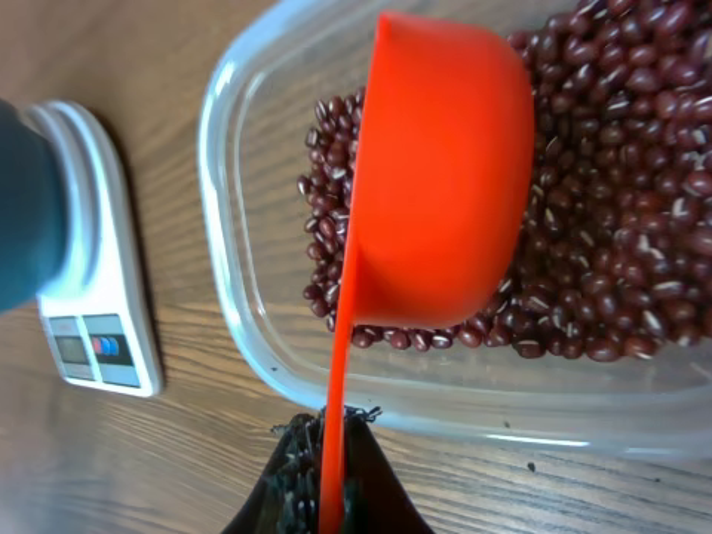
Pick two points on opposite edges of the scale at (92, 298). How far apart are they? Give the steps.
Physical span: about 21.5 cm
Opposite edges: (56, 101), (108, 390)
Span in the image = sqrt((108 - 56)^2 + (390 - 101)^2) = 294 px
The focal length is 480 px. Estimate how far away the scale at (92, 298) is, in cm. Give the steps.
Depth = focal length * physical span / span in the image = 480 * 21.5 / 294 = 35.1 cm
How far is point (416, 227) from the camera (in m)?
0.094
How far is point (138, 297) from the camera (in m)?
0.327
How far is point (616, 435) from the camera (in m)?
0.158
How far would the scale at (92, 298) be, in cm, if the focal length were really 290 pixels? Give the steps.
Depth = focal length * physical span / span in the image = 290 * 21.5 / 294 = 21.2 cm
